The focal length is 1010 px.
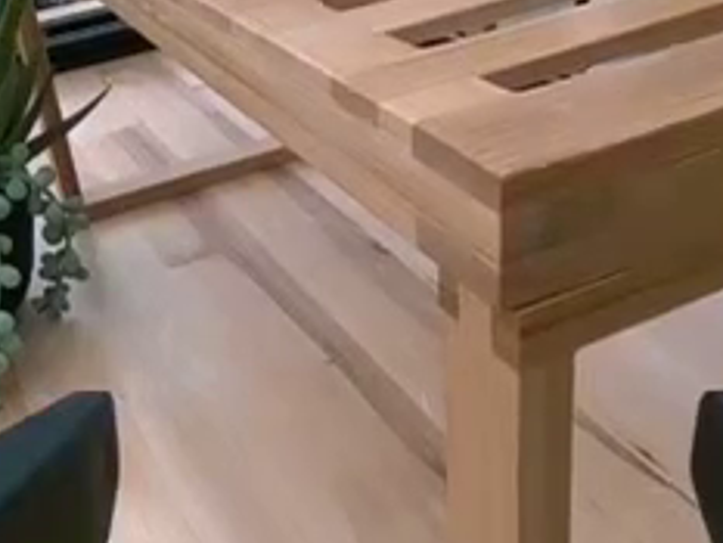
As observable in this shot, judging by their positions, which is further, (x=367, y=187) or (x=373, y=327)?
(x=373, y=327)

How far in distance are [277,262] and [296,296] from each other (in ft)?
0.103

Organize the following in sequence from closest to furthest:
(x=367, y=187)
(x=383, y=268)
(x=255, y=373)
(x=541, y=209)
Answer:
(x=541, y=209) < (x=367, y=187) < (x=255, y=373) < (x=383, y=268)

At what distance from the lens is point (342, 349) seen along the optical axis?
14.74 inches

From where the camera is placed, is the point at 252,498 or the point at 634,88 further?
the point at 252,498

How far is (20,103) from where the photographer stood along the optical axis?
15.37 inches

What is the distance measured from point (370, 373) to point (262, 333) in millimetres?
52

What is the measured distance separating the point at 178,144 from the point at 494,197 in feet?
1.531

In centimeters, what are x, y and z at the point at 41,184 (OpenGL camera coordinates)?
(-12.4, 3.4, -38.5)

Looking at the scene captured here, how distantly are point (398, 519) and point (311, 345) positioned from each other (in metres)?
0.096

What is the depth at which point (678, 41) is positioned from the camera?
14.6cm

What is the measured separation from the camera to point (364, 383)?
356mm

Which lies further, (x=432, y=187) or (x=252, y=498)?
(x=252, y=498)

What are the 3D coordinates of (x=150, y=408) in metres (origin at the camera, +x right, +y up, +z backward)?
(-0.075, -0.049, -0.355)

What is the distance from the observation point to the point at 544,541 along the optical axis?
0.136 meters

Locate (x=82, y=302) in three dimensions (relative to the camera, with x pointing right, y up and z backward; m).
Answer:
(-0.118, -0.013, -0.419)

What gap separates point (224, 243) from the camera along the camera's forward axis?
0.454 meters

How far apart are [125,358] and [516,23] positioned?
263 millimetres

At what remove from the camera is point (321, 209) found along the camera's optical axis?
472 millimetres

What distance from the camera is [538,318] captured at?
0.119m

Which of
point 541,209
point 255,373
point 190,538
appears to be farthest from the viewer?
point 255,373

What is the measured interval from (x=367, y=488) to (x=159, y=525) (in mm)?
65

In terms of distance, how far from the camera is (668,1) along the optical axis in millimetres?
154
